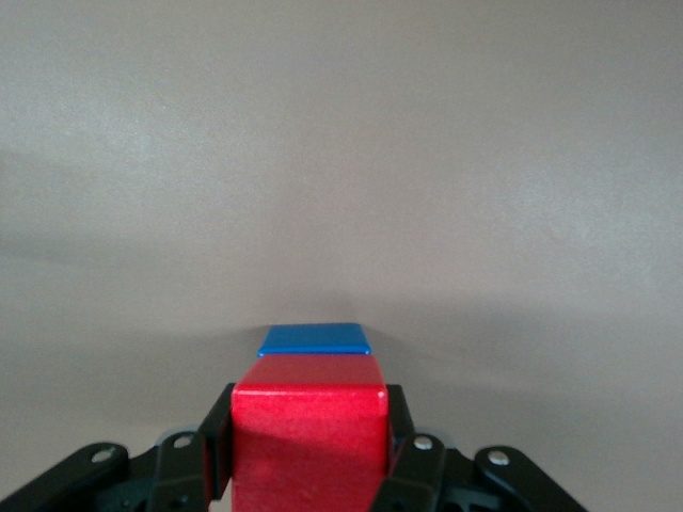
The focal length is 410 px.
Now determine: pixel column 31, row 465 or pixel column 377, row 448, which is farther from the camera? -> Pixel column 31, row 465
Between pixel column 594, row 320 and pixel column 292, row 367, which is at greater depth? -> Pixel column 594, row 320
